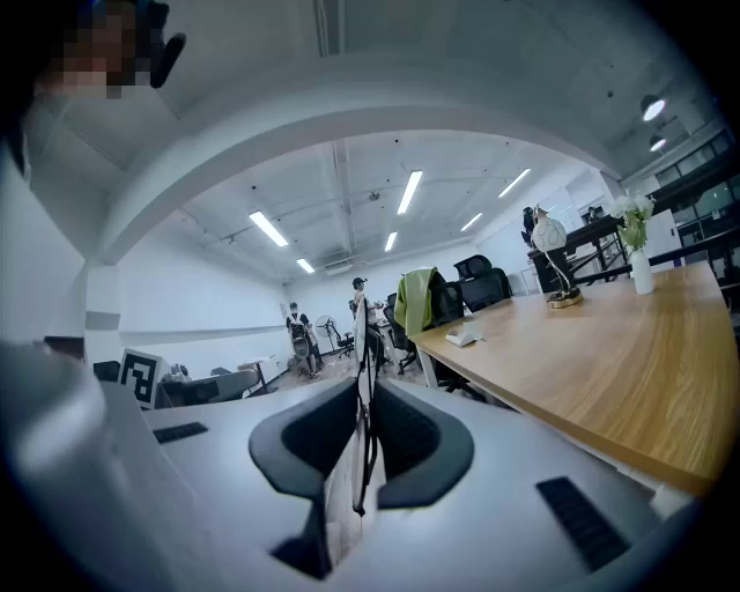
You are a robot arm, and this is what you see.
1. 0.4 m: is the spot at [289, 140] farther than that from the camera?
Yes.
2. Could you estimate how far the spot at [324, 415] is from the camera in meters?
0.07 m.
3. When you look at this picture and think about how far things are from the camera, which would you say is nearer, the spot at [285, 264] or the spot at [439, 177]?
The spot at [439, 177].
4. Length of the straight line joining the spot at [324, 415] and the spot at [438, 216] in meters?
6.53 m.
